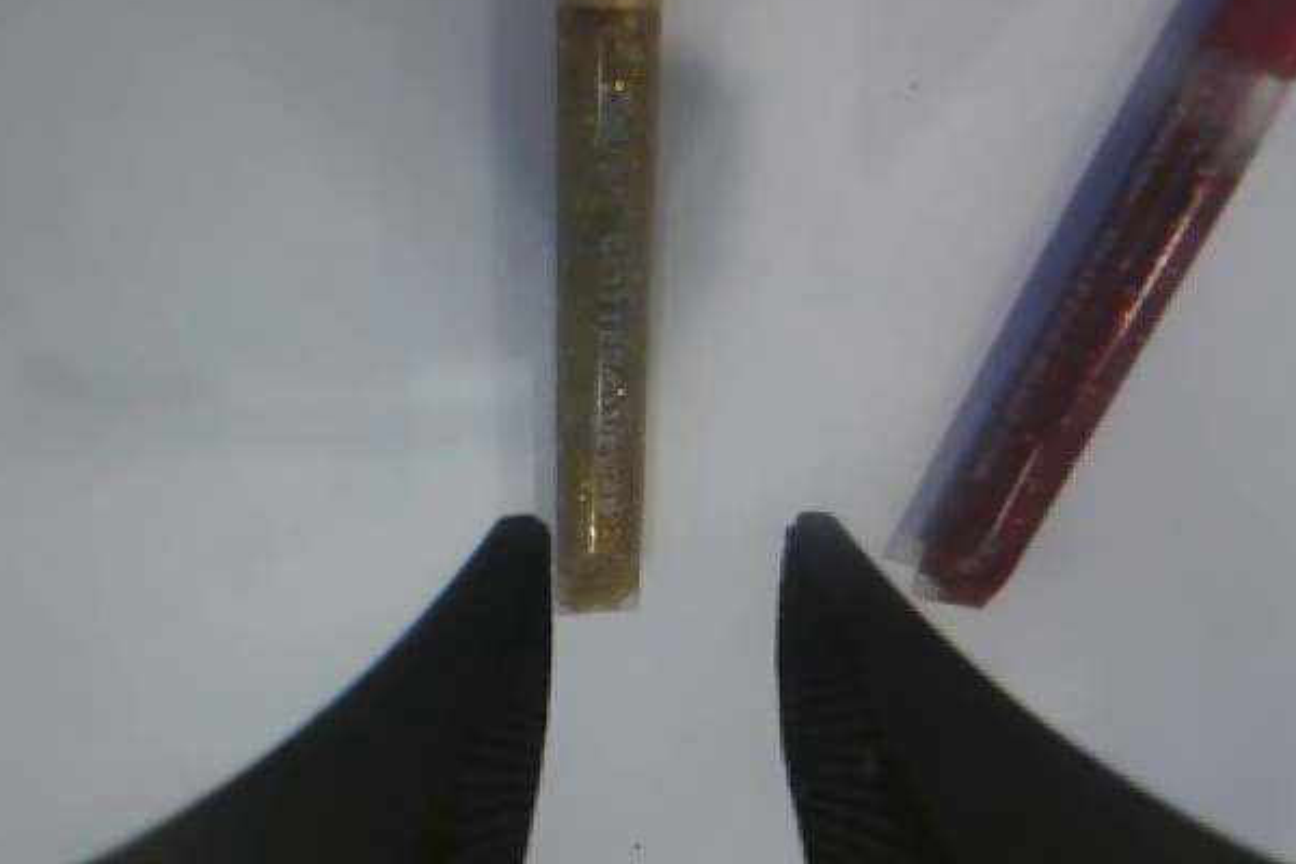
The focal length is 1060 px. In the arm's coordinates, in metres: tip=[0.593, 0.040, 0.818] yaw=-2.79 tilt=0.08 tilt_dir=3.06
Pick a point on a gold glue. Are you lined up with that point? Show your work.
Gold glue: at (605, 322)
Going straight down, the gripper lands at: (642, 407)
Error right in the picture ≈ -0.005 m
Error up in the picture ≈ 0.015 m
Picture right, in the arm's axes = (cos(yaw), sin(yaw)) = (cos(-2.79), sin(-2.79)) = (-0.939, -0.344)
Picture up, in the arm's axes = (-sin(yaw), cos(yaw)) = (0.344, -0.939)
Move = error right × picture right + error up × picture up = -0.005 × (-0.939, -0.344) + 0.015 × (0.344, -0.939) = (0.010, -0.012) m
Goal = tip + move = (0.593, 0.040) + (0.010, -0.012) = (0.603, 0.028) m
Distance to move = √(0.010² + (-0.012)²) = 0.016 m
Lined up (within 0.02 m)? 0.016 < 0.02, so yes
